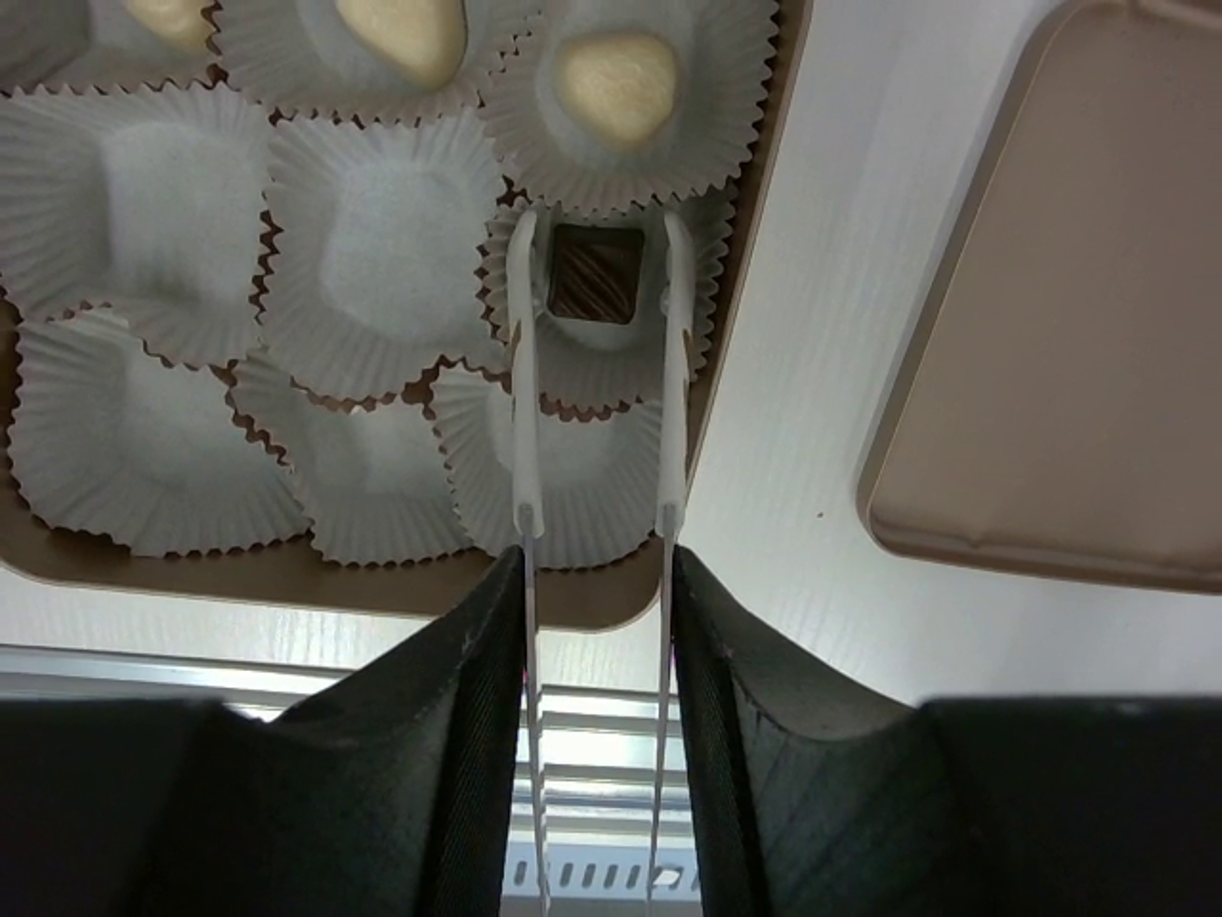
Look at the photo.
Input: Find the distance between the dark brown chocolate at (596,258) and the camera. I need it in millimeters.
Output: 211 millimeters
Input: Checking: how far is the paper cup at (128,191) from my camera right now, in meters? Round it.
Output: 0.20 meters
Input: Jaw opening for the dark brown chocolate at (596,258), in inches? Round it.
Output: 1 inch
